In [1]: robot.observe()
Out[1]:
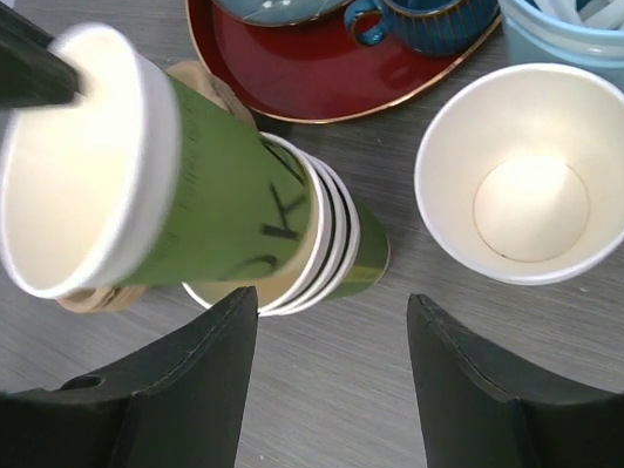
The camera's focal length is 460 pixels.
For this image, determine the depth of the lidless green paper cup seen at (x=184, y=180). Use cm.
14.1 centimetres

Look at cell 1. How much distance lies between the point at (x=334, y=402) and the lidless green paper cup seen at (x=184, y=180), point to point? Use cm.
24.8 centimetres

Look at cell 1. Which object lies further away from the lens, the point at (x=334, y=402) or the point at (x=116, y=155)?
the point at (x=334, y=402)

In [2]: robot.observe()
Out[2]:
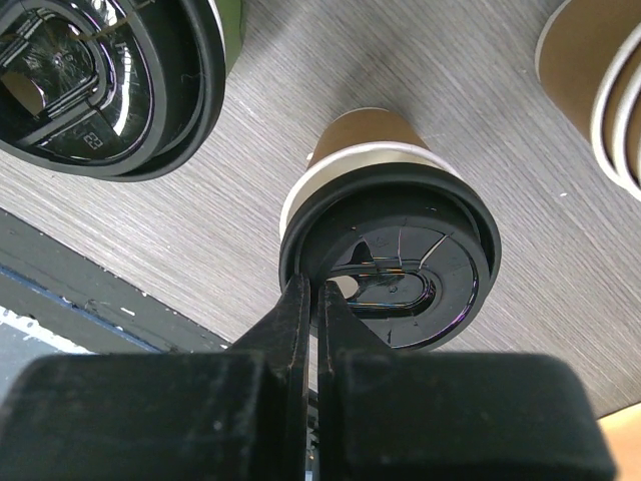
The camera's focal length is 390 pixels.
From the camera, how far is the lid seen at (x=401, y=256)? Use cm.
13.7 centimetres

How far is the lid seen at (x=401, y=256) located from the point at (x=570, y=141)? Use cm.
18.0 centimetres

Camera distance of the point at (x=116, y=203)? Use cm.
28.2 centimetres

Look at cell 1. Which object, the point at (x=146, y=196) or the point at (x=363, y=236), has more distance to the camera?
the point at (x=363, y=236)

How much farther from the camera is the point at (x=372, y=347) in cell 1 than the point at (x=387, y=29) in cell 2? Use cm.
11.9 centimetres

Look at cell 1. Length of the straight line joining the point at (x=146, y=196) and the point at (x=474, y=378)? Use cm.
9.8 centimetres

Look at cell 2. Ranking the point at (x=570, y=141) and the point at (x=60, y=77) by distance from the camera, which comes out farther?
the point at (x=570, y=141)

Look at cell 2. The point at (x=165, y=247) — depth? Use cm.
30.5 centimetres

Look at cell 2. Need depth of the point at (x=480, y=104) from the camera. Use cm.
23.3 centimetres

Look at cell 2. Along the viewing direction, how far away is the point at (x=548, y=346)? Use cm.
35.7 centimetres

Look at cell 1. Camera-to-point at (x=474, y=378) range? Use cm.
7.8 centimetres

